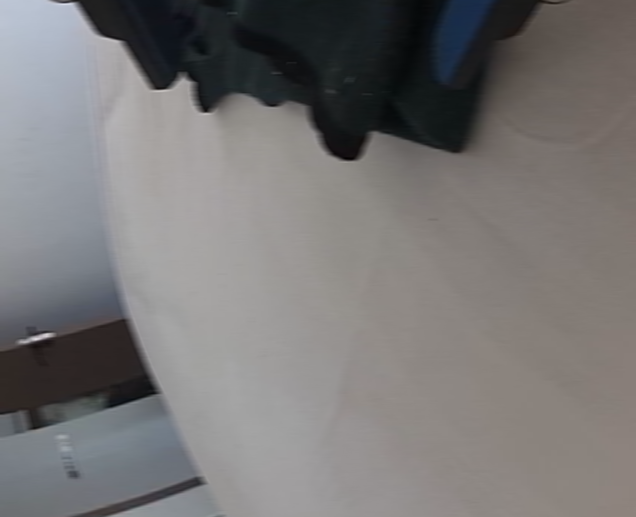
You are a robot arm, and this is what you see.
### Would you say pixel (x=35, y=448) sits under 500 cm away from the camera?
Yes

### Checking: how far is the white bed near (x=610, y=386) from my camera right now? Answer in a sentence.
Relative to the camera, the white bed near (x=610, y=386) sits at a depth of 11.8 cm.

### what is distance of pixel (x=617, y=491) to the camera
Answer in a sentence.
In camera coordinates, pixel (x=617, y=491) has a depth of 11.9 cm.

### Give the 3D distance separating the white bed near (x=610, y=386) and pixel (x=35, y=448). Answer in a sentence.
The 3D distance between the white bed near (x=610, y=386) and pixel (x=35, y=448) comes to 421.4 cm.

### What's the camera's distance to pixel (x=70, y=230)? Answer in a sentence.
Pixel (x=70, y=230) appears at a camera distance of 189.3 cm.

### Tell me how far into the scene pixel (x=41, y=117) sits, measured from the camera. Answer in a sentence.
Measured from the camera, pixel (x=41, y=117) is 148.0 cm away.

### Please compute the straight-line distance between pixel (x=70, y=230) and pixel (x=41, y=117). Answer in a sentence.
The distance of pixel (x=70, y=230) from pixel (x=41, y=117) is about 58.5 cm.

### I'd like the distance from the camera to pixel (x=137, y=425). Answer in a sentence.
The image puts pixel (x=137, y=425) at a depth of 350.9 cm.

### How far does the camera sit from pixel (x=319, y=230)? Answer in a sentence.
The z-distance from the camera to pixel (x=319, y=230) is 23.6 cm.

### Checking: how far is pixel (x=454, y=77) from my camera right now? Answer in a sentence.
From the viewpoint of this photo, pixel (x=454, y=77) is 10.1 cm away.

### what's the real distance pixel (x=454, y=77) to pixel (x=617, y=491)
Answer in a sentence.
The segment joining pixel (x=454, y=77) and pixel (x=617, y=491) has a length of 14.4 cm.

